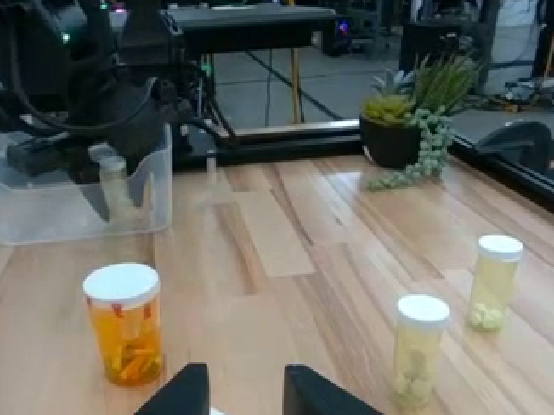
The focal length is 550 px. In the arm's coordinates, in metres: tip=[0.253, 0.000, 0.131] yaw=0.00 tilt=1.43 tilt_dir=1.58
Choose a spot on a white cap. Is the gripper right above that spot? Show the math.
White cap: pixel (123, 284)
Going straight down, the gripper lands: below the image
Error right in the image: about -0.064 m
Error up in the image: about 0.199 m
Image right, in the arm's axes = (cos(yaw), sin(yaw)) = (cos(0.00), sin(0.00)) = (1.000, 0.000)
Image up, in the arm's axes = (-sin(yaw), cos(yaw)) = (0.000, 1.000)
Move = error right * image right + error up * image up = -0.064 * (1.000, 0.000) + 0.199 * (0.000, 1.000) = (-0.064, 0.199) m
Target = tip + move = (0.253, 0.000) + (-0.064, 0.199) = (0.189, 0.199) m
Length of the move = sqrt((-0.064)^2 + 0.199^2) = 0.209 m
Lined up (within 0.02 m)? 0.209 >= 0.02, so no
